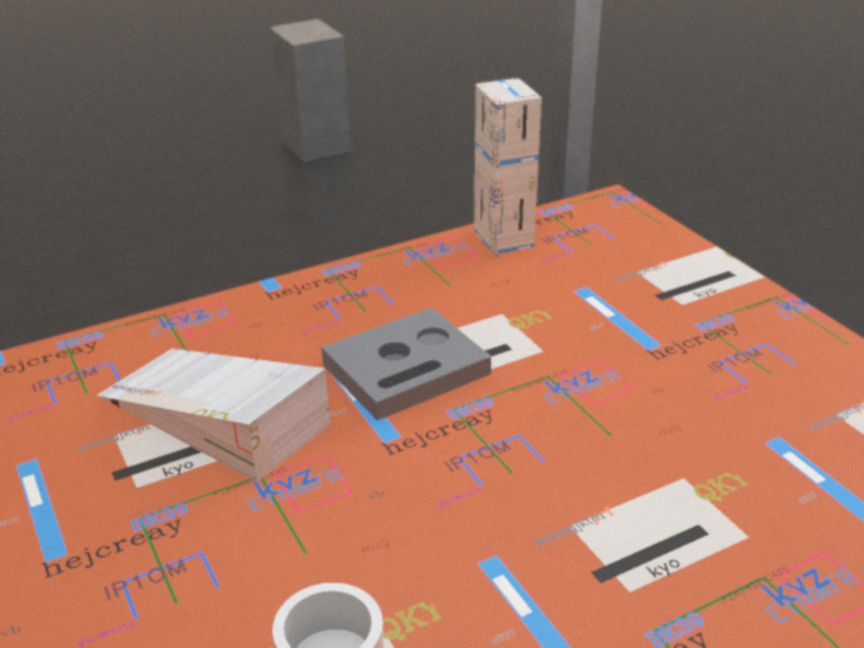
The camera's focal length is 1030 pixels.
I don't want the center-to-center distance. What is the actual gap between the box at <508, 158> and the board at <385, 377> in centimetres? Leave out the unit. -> 11.0
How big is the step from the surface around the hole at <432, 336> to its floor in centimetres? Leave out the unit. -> 0.5
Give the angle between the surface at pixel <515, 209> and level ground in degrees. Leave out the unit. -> 90
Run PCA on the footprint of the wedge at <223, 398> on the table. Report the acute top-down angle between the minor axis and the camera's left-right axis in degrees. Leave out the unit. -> 53
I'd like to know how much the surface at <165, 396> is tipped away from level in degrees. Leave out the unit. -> 17
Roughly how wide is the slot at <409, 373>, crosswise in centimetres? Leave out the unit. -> 1.1
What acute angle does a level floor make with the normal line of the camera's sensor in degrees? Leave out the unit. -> 33
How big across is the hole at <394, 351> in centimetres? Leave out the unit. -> 2.2
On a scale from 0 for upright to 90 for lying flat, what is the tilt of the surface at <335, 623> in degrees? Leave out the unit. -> 2
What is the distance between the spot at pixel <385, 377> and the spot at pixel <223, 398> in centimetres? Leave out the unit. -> 10.4
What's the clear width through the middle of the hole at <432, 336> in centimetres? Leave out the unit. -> 2.2
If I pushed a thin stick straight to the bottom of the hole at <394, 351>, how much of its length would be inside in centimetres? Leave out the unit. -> 1.0
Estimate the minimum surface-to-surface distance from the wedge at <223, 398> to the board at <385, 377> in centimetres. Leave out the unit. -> 2.6
